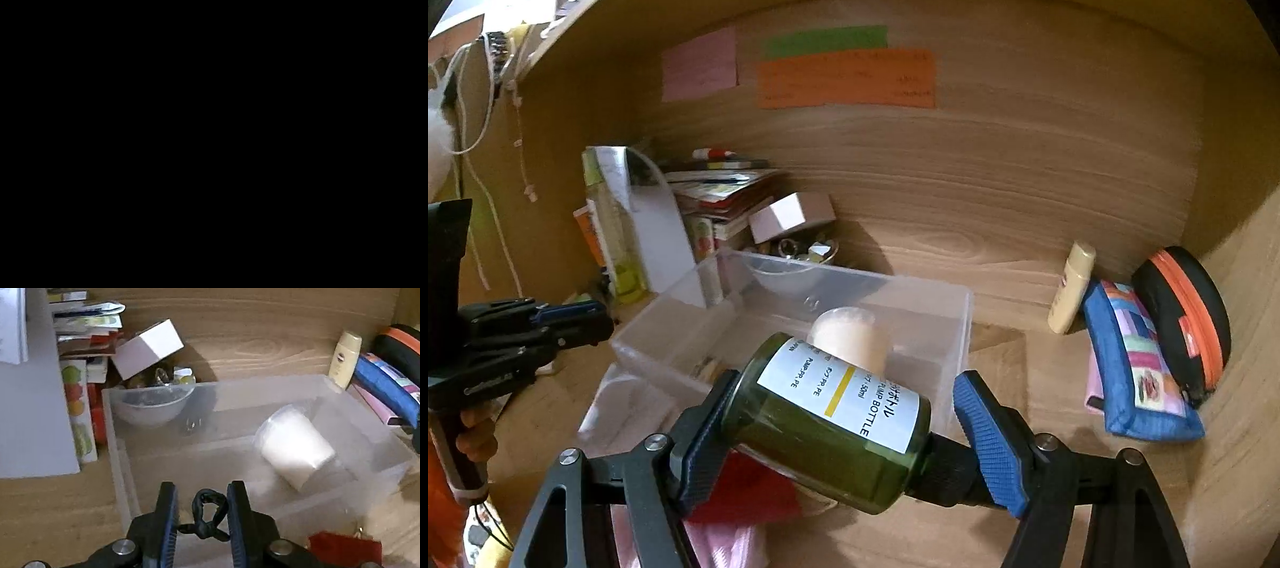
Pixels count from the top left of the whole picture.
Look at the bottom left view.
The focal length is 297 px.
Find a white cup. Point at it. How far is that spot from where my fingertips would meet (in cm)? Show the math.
Where the fingertips would meet: at (203, 493), depth ≈ 13.1 cm
White cup: at (293, 445), depth ≈ 25.5 cm
Forward = object depth - fingertip depth = 25.5 - 13.1 = 12.4 cm
Right of the fingertips ≈ 8.1 cm
Down from the fingertips ≈ -0.9 cm
Total distance = sqrt(forward^2 + right^2 + down^2) = sqrt(12.4^2 + 8.1^2 + (-0.9)^2) = 14.8 cm
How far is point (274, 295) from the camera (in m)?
0.377
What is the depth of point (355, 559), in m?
0.179
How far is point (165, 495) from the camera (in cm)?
10.7
